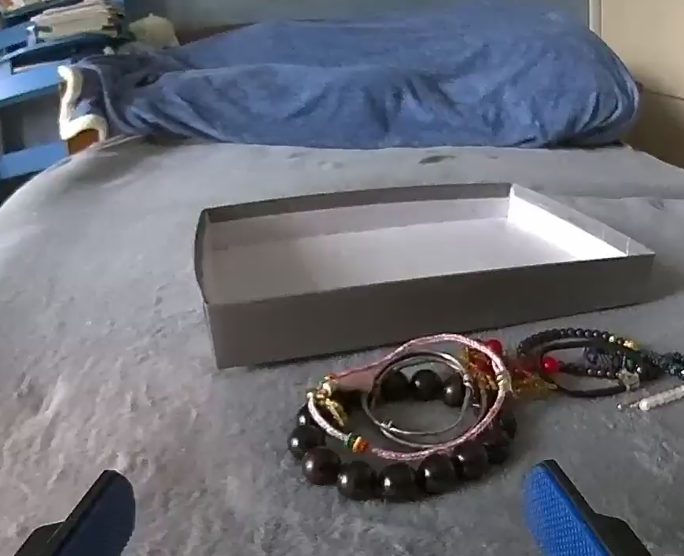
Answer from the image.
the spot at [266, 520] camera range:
14.8 centimetres
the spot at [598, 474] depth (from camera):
15.8 centimetres
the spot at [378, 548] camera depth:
13.6 centimetres
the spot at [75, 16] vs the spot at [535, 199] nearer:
the spot at [535, 199]
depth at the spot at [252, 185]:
61.5 centimetres
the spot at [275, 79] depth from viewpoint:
104.8 centimetres
